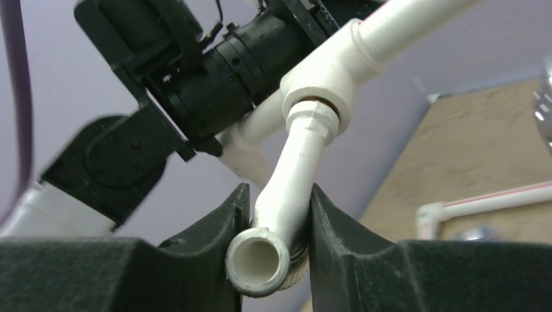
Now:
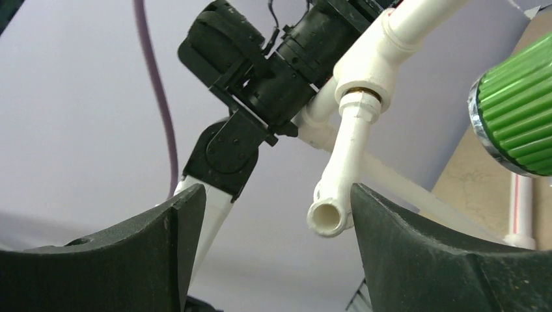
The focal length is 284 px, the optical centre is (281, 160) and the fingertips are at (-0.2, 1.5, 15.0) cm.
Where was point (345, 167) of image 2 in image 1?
[291, 190]
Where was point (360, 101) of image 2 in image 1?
[315, 110]
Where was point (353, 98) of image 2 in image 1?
[306, 106]
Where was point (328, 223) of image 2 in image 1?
[258, 271]
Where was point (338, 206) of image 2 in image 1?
[277, 243]
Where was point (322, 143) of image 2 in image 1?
[249, 172]
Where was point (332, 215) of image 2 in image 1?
[265, 256]
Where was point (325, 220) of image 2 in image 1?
[253, 265]
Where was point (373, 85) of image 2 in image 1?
[335, 97]
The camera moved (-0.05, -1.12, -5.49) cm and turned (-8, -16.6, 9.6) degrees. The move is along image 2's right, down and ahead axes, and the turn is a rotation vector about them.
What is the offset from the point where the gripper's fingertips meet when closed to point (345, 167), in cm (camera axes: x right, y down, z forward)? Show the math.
Same point in image 1: (291, 190)
Lens distortion: small
Without the rotation = (291, 190) rotated by (8, 16.6, -9.6) degrees = (378, 141)
Shift in x = 378 − 345 = 33 px
Pixels from centre = 378 − 281 = 97 px
Depth = (focal length × move right − pixels from centre × move ahead) / shift = (284 × (-0.05) − 97 × (-5.49)) / 33 = (-14.2 − (-532.53)) / 33 = 518.33 / 33 = 15.7 cm
Right of the camera = (x − centre x) × depth / focal length = (345 − 281) × 15.7 / 284 = 3.5 cm
Down from the camera = (y − centre y) × depth / focal length = (167 − 160) × 15.7 / 284 = 0.4 cm
From the fingertips = (right, down, depth) − fingertips = (3.5, 0.4, 15.7) − (-0.2, 1.5, 15.0) = (3.7, -1.1, 0.7) cm
Would closing now pinch that exact spot? maybe
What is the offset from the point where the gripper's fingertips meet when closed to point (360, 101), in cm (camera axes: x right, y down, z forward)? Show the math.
Same point in image 1: (315, 110)
Lens distortion: small
Without the rotation = (315, 110) rotated by (8, 16.6, -9.6) degrees = (393, 49)
Shift in y = 49 − 101 = -52 px
Pixels from centre = 49 − 160 = -111 px
Depth = (focal length × move down − pixels from centre × move ahead) / shift = (284 × (-1.12) − (-111) × (-5.49)) / (-52) = (-318.08 − 609.39) / (-52) = -927.47 / (-52) = 17.8 cm
Right of the camera = (x − centre x) × depth / focal length = (360 − 281) × 17.8 / 284 = 5.0 cm
Down from the camera = (y − centre y) × depth / focal length = (101 − 160) × 17.8 / 284 = -3.7 cm
From the fingertips = (right, down, depth) − fingertips = (5.0, -3.7, 17.8) − (-0.2, 1.5, 15.0) = (5.2, -5.2, 2.8) cm
Would closing now pinch that exact spot? no
